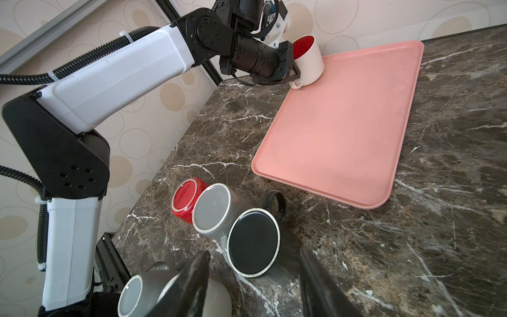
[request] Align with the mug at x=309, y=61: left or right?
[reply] Going by the photo, right.
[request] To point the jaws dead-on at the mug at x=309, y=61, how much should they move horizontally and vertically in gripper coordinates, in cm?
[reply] To center the mug at x=309, y=61 on the tool axis, the gripper moves 13.8 cm to the right and 8.8 cm up.
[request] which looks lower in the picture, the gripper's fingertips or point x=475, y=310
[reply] In the picture, point x=475, y=310 appears lower than the gripper's fingertips.
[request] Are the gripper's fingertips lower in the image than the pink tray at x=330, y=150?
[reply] Yes.
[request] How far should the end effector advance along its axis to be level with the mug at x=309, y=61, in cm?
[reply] About 41.2 cm, forward only.
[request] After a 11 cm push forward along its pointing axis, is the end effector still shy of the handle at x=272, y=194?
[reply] Yes.
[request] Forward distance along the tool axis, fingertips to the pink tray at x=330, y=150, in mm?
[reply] The pink tray at x=330, y=150 is 256 mm ahead.
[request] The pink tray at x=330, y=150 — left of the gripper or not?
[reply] No.
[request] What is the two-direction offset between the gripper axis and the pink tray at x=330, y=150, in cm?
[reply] Shift 15.5 cm to the right and 5.9 cm down.
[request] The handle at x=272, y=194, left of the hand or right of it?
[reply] I'm going with right.
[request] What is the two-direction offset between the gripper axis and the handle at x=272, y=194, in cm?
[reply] In the end effector's frame, pointing the fingers straight at the handle at x=272, y=194 calls for a shift of 3.1 cm to the right and 8.3 cm down.
